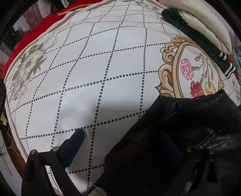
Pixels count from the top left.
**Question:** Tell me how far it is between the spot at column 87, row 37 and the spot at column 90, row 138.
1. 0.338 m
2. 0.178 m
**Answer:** 2.

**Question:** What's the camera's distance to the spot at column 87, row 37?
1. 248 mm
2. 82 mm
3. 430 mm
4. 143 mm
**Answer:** 4.

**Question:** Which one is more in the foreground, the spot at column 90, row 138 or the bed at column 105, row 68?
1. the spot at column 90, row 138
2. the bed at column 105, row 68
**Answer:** 1.

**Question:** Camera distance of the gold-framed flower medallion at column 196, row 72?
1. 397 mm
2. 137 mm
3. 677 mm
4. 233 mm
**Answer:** 2.

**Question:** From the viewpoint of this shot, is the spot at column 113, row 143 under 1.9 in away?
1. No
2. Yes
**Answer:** 1.

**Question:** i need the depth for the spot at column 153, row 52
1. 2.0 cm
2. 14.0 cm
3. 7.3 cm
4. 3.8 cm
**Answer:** 2.

